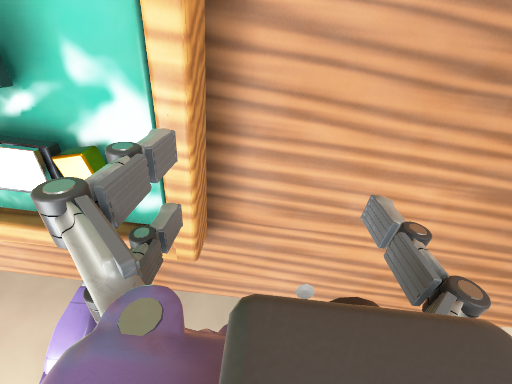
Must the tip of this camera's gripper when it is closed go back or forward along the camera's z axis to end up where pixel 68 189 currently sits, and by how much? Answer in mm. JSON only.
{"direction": "back", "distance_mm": 82}

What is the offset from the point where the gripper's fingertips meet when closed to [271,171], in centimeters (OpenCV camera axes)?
(0.5, -2.5, 9.6)

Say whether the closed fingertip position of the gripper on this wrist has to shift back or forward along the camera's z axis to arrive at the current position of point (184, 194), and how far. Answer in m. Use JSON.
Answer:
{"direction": "forward", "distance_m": 0.055}

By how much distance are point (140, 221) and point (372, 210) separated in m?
0.242

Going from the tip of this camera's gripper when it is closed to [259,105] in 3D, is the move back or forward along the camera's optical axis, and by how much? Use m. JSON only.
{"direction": "forward", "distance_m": 0.059}

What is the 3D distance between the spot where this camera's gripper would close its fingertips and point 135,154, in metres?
0.087

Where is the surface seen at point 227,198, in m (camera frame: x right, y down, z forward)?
(-0.035, 0.008, 0.273)

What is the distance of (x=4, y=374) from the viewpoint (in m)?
1.094

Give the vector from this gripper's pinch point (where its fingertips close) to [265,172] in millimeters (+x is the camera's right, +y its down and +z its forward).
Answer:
(-1, -24, 97)

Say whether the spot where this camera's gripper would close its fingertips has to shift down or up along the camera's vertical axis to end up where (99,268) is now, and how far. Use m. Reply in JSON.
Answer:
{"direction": "down", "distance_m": 0.017}

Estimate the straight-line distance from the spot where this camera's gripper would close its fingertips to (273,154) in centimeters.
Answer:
9.5

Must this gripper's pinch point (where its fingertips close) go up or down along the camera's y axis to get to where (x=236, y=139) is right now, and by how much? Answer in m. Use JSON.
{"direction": "up", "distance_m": 0.056}

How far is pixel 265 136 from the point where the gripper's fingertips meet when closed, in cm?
9.5

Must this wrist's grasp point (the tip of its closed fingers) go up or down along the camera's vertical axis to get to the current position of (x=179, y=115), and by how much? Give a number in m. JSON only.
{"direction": "up", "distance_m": 0.060}

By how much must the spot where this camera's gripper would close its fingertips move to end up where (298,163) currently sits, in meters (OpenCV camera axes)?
(0.034, -0.033, 0.089)

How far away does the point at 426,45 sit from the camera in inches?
7.15

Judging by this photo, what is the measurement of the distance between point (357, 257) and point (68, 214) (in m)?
0.330

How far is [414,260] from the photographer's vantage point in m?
0.105

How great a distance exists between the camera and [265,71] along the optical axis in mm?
197

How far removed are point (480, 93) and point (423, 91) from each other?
0.050m
